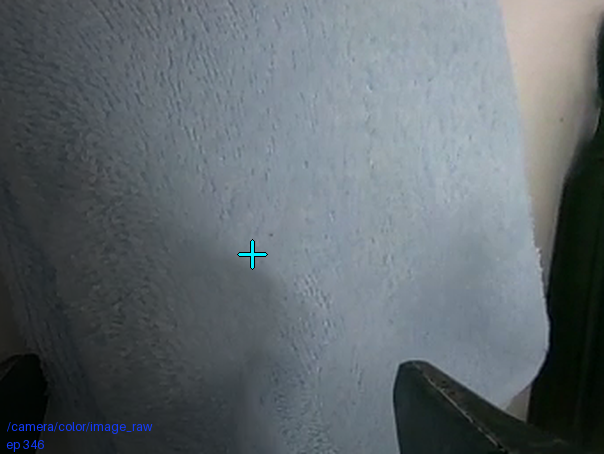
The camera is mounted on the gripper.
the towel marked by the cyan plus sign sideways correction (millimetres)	8 right
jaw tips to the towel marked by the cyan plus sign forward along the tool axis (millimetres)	26
